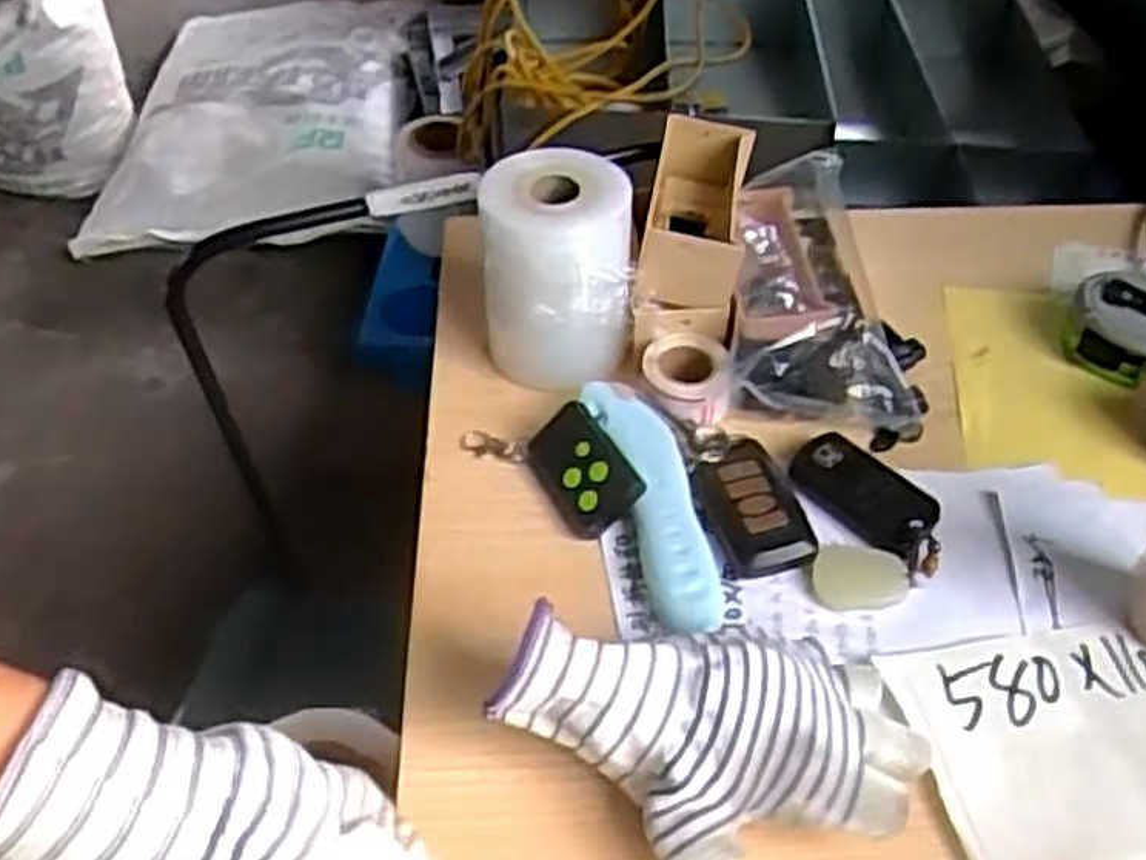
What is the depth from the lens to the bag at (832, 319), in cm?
59.6
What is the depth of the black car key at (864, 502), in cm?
51.6
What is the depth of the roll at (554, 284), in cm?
56.5
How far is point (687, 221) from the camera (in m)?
0.556
